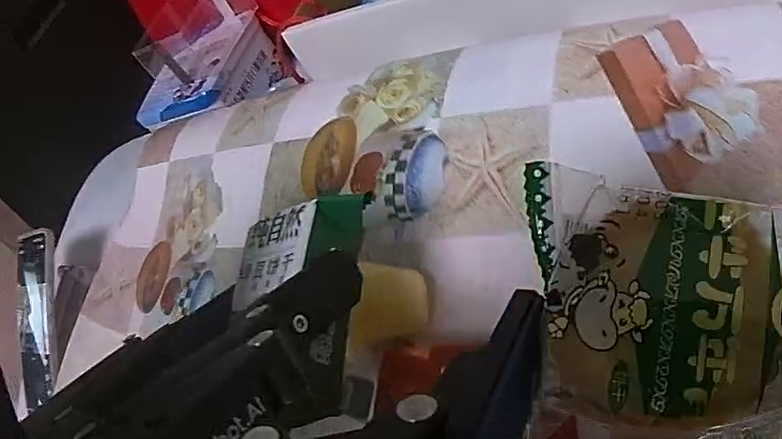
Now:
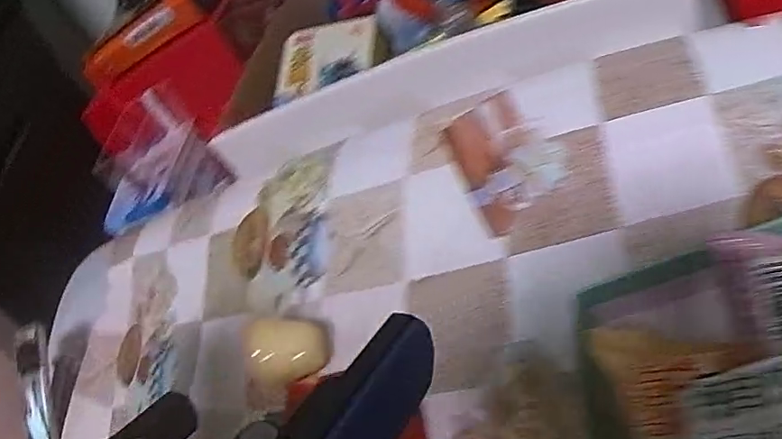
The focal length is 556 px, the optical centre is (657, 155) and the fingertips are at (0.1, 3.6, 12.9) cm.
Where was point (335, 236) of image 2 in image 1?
[450, 164]
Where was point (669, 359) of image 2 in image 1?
out of view
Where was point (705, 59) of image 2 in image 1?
out of view
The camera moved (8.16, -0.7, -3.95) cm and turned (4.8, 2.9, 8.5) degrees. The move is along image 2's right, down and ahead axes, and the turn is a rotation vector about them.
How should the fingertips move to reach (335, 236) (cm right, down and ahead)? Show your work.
Same point in image 1: (450, 164)
Lens distortion: too large to triangulate
Depth ≈ 29.0 cm
Right of the camera ≈ -19.2 cm
Down from the camera ≈ 4.8 cm
From the fingertips = (right, down, depth) − fingertips = (-19.2, 4.8, 29.0) − (0.1, 3.6, 12.9) = (-19.3, 1.2, 16.1) cm
Is that point where the fingertips would close? no
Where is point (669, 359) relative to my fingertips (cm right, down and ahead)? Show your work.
Same point in image 1: out of view, so can't triangulate
Depth ≈ 18.1 cm
Right of the camera ≈ 0.4 cm
Down from the camera ≈ 7.0 cm
From the fingertips = (right, down, depth) − fingertips = (0.4, 7.0, 18.1) − (0.1, 3.6, 12.9) = (0.3, 3.4, 5.2) cm
Is that point where the fingertips would close? no
